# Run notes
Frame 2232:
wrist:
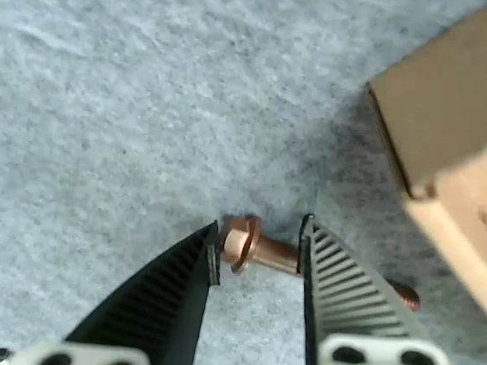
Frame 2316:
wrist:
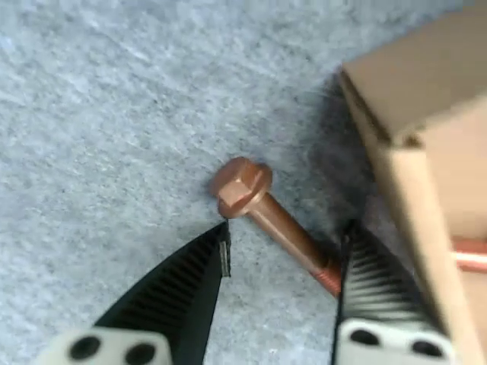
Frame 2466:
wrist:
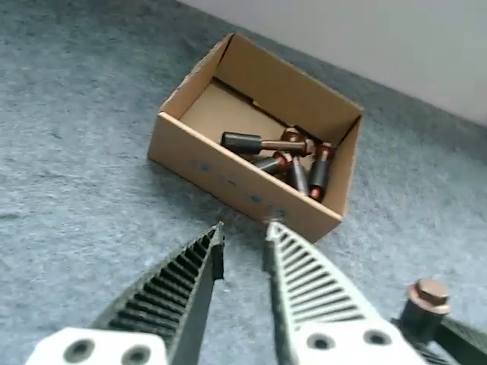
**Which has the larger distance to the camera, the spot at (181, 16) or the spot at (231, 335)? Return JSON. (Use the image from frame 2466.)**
{"result": "spot at (181, 16)"}

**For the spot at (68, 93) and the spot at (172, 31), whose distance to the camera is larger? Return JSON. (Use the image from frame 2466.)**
{"result": "spot at (172, 31)"}

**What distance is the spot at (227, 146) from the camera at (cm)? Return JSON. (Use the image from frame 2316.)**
{"result_cm": 10}

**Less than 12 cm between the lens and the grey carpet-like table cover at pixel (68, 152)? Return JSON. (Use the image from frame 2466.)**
{"result": false}

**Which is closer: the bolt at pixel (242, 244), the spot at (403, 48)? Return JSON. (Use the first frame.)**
{"result": "spot at (403, 48)"}

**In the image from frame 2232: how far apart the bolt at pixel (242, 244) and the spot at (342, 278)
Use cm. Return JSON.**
{"result_cm": 4}

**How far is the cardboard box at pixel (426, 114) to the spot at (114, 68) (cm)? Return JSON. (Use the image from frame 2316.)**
{"result_cm": 8}

